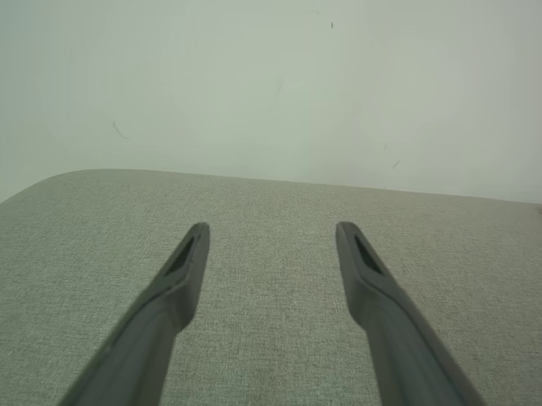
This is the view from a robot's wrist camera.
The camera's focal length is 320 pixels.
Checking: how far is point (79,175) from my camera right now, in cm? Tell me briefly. The distance from the camera to point (79,175) is 45.0 cm.
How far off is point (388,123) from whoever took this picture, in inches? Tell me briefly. Point (388,123) lies at roughly 24.0 in from the camera.
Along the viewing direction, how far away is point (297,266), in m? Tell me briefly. Measured from the camera, point (297,266) is 0.285 m away.
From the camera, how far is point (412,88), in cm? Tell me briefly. Along the camera's viewing axis, point (412,88) is 58.2 cm out.
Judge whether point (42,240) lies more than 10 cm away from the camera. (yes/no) Yes
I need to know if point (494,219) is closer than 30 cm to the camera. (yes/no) No
